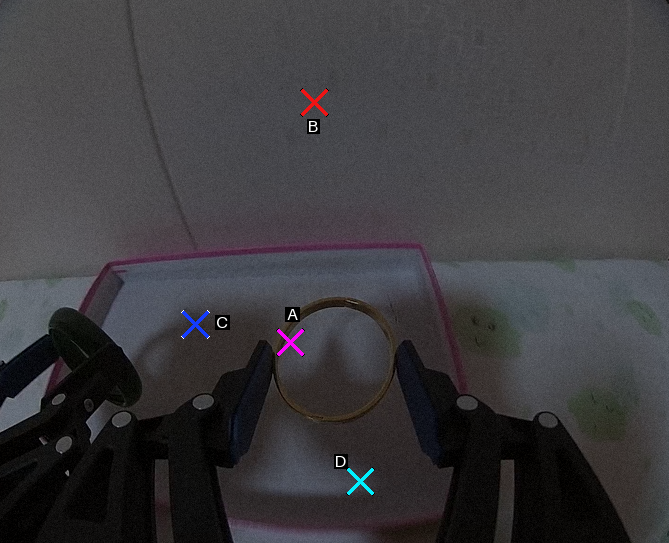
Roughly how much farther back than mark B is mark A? approx. 3.4cm
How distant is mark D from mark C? approx. 16.4cm
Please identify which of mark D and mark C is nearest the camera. mark D
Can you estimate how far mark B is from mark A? approx. 16.1cm
